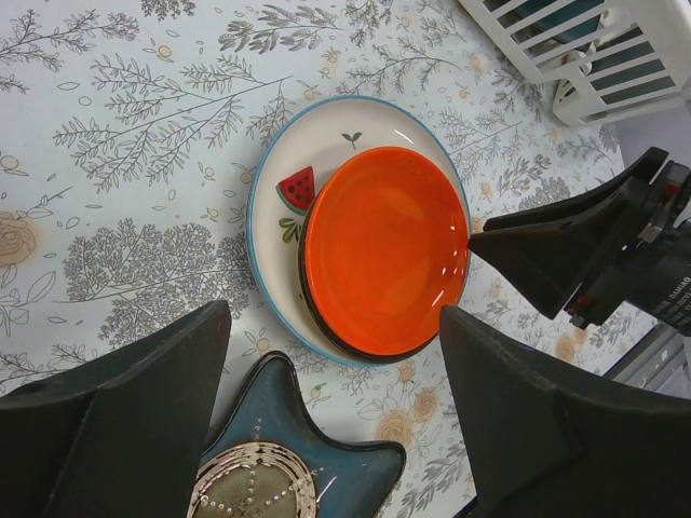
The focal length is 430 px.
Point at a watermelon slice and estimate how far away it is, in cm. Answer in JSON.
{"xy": [296, 189], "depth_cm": 30.1}
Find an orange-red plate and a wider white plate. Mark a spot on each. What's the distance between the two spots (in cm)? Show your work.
Orange-red plate: at (384, 243), depth ≈ 31.9 cm
Wider white plate: at (313, 140), depth ≈ 30.7 cm
Offset across the image ≈ 9.1 cm
Depth offset = 31.9 - 30.7 = 1.2 cm
Straight-line distance = sqrt(offset across the image^2 + depth offset^2) = sqrt(9.1^2 + 1.2^2) = 9.2 cm
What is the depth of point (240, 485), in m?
0.282
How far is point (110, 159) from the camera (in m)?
0.258
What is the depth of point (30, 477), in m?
0.057
